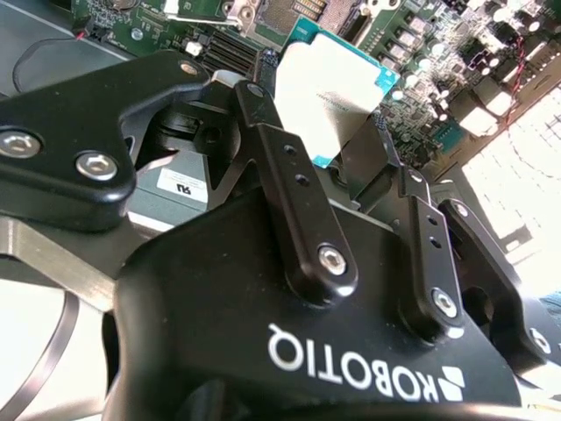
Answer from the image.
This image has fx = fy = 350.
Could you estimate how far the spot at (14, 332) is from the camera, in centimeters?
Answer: Approximately 26.8 cm
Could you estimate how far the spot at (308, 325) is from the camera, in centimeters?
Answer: Approximately 5.7 cm
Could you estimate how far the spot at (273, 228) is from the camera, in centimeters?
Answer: Approximately 6.9 cm
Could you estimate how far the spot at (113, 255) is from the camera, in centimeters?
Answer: Approximately 6.1 cm
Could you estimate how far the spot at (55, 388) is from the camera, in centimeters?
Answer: Approximately 26.3 cm
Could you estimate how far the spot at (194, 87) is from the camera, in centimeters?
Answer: Approximately 9.2 cm
